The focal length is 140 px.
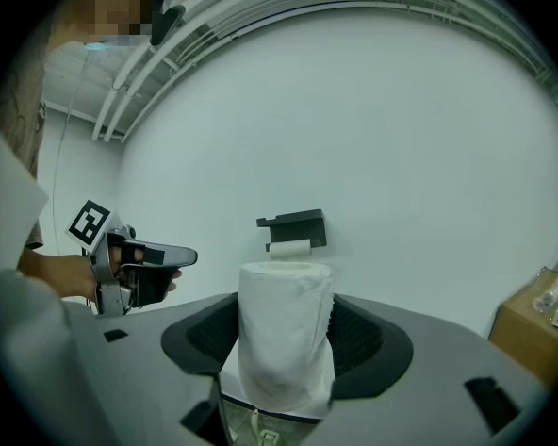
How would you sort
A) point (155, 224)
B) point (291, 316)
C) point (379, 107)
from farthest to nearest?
1. point (155, 224)
2. point (379, 107)
3. point (291, 316)

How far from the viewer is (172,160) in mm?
695

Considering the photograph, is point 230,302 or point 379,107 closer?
point 230,302

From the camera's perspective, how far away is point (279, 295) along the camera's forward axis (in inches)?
2.86

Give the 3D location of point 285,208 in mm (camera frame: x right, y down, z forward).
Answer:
(19, -44, 441)

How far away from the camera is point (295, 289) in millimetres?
72

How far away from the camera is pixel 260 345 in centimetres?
7.0

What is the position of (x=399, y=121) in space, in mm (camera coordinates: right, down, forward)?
(393, -341, 322)

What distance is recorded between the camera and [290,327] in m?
0.07

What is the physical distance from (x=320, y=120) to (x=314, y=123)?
0.03 m

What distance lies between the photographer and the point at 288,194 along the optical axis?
440 millimetres

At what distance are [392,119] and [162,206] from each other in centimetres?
114.1

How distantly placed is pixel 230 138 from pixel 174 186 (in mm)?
405

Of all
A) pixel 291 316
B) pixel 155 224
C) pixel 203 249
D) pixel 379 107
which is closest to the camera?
pixel 291 316

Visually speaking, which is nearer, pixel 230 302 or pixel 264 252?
pixel 230 302

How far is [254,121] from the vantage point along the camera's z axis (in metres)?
0.51

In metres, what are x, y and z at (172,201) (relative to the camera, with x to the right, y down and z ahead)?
(-0.564, -0.117, 0.658)

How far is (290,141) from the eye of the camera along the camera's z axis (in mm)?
448

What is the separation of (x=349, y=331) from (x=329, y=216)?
1.178 ft

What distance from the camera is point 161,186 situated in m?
0.72

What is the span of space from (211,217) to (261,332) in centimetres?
54.9

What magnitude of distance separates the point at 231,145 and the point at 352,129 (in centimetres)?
46.2

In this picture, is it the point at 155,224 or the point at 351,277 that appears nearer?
the point at 351,277
